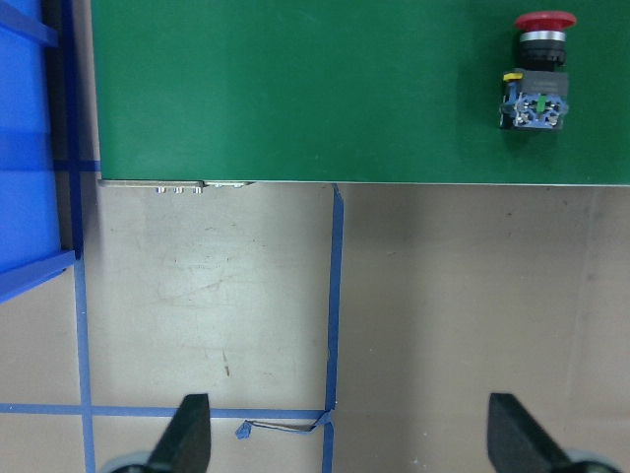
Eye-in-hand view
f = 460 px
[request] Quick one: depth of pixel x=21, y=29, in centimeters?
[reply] 33.8 cm
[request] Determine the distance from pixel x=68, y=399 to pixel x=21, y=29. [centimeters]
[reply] 33.4 cm
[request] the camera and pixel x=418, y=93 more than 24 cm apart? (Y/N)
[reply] Y
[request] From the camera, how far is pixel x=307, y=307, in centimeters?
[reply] 43.8 cm
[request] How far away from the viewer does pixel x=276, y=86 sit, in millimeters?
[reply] 337 mm
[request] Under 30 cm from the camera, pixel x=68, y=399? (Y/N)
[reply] N
